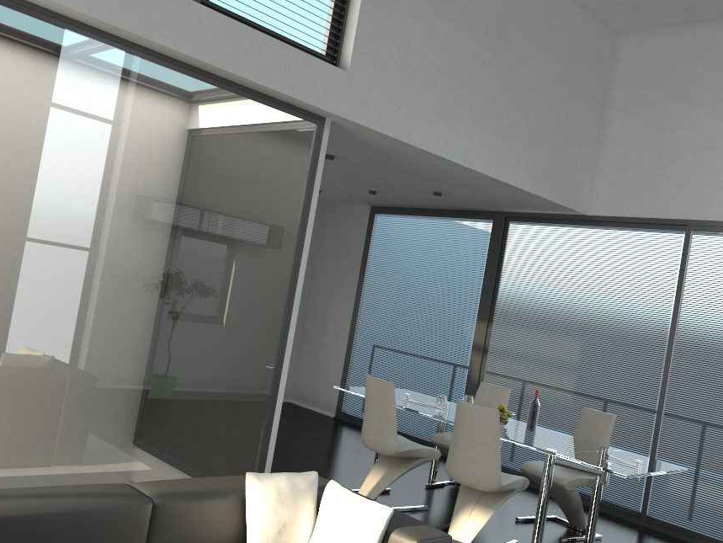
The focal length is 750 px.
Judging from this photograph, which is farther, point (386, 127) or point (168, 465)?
point (386, 127)

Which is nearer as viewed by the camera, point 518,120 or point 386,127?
point 386,127

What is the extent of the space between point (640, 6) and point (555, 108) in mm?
1143

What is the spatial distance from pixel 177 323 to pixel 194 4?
5.97 feet

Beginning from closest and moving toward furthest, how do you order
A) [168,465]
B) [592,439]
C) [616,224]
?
[168,465], [592,439], [616,224]

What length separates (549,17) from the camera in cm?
652

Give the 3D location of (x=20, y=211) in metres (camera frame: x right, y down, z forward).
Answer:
(-1.71, -0.30, 3.75)

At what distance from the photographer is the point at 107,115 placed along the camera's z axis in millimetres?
4012

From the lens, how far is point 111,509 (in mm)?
2692

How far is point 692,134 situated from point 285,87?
398 centimetres

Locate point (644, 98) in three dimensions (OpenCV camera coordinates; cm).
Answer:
(266, -163, 704)

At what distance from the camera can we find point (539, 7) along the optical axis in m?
6.40

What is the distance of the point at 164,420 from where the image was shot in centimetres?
443

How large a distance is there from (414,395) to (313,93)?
317 cm

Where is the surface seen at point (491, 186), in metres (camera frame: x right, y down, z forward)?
(1.15, -0.75, 6.61)

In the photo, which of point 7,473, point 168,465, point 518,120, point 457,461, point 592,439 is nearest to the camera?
point 7,473

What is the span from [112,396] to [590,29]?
17.8ft

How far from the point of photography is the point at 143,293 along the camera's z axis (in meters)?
4.26

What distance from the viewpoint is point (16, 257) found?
12.3ft

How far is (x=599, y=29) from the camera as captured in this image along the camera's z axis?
7.12 metres

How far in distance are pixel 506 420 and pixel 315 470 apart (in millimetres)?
1757

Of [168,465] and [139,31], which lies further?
[168,465]

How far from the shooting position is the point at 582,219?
288 inches
